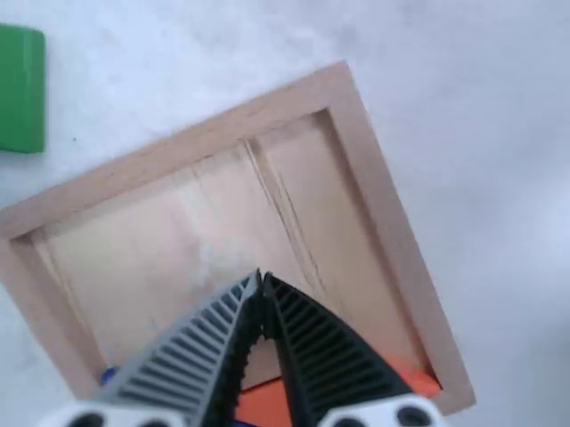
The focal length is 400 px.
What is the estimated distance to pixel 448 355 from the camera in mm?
140

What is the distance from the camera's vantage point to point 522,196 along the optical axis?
0.426ft

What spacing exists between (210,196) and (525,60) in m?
0.11

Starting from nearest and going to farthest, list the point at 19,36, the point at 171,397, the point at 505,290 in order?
the point at 171,397
the point at 19,36
the point at 505,290

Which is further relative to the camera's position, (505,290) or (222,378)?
(505,290)

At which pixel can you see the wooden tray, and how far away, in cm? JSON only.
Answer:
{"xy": [223, 133], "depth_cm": 12.7}

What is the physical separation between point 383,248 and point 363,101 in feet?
0.16

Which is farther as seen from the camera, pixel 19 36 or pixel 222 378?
pixel 19 36

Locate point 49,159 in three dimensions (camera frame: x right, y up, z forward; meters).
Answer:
(-0.075, 0.017, 0.130)

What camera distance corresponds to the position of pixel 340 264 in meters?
0.13

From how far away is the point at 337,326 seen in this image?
0.10 meters

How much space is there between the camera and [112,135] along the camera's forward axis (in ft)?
0.42

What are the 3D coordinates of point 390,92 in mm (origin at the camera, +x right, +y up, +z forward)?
(33, 37, 125)

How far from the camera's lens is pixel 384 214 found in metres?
0.13

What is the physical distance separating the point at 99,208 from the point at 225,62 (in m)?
0.06

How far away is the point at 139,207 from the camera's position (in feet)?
0.43

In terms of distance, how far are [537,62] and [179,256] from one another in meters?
0.13

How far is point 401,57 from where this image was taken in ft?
0.40
